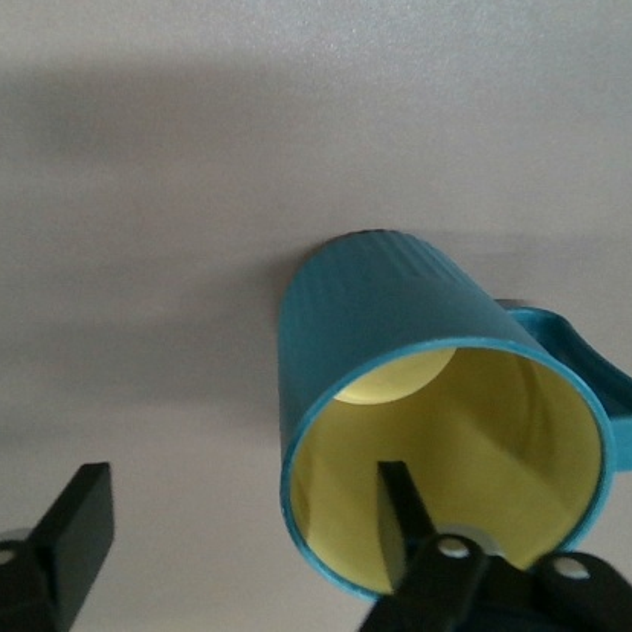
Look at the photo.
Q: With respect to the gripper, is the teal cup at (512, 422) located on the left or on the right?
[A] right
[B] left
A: A
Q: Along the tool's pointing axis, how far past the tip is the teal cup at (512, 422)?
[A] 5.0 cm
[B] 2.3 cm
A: B
